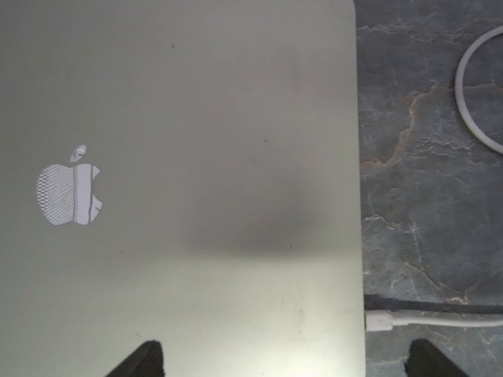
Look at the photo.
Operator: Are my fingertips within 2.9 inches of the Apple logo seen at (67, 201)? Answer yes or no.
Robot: no
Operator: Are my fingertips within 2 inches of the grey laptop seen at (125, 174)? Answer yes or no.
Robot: no
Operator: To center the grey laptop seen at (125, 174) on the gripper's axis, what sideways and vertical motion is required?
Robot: left 3.1 inches, up 1.5 inches
